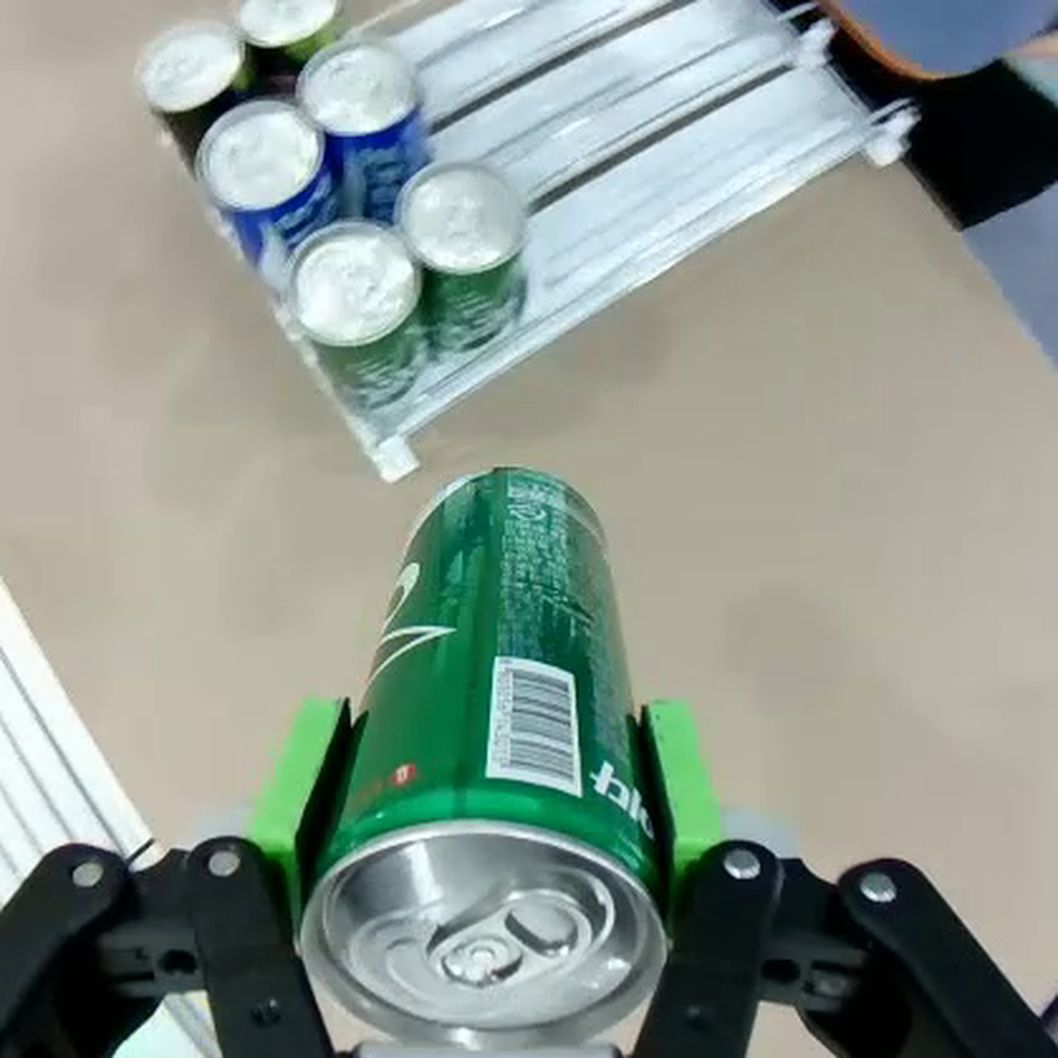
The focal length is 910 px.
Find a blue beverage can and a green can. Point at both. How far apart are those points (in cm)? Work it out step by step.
Blue beverage can: pixel (266, 178), depth ≈ 35.1 cm
Green can: pixel (463, 215), depth ≈ 35.1 cm
Offset in the image plane ≈ 8.3 cm
Depth offset = 35.1 - 35.1 = 0.0 cm
Distance = √(offset in the image plane² + depth offset²) = √(8.3² + 0.0²) = 8.3 cm
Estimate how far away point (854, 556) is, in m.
0.468
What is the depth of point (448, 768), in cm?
10.9
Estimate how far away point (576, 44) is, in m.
0.512
